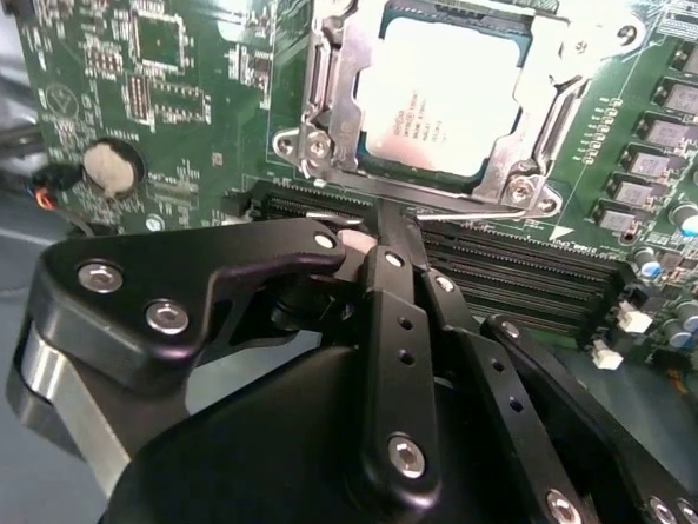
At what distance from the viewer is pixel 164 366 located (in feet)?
0.218

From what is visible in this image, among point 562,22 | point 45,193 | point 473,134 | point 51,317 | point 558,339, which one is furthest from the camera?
point 558,339

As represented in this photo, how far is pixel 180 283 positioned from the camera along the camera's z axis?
0.078 metres

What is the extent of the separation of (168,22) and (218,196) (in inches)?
2.47

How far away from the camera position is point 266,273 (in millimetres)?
94

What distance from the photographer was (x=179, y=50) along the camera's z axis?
0.153 m

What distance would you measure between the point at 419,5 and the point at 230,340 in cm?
10.4

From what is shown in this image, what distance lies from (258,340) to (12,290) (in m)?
0.126

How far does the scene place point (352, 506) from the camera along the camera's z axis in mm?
61

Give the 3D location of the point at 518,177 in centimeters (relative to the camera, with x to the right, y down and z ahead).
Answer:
(5.7, -2.8, 15.4)

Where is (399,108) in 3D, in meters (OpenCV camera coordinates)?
(0.016, -0.048, 0.145)

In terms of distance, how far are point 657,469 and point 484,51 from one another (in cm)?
11.1

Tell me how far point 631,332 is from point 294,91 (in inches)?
5.87

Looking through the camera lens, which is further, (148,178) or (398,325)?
(148,178)

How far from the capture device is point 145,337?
0.216 ft

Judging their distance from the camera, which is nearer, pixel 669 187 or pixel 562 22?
pixel 562 22

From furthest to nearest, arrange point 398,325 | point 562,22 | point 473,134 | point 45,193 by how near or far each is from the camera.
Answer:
point 45,193
point 473,134
point 562,22
point 398,325

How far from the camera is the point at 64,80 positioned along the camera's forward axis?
167mm

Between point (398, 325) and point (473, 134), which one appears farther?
point (473, 134)

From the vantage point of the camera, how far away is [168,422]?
67 mm

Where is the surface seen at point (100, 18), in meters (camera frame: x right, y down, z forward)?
(-0.082, -0.080, 0.152)

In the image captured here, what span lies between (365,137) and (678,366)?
161mm

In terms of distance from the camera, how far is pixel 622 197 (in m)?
0.150
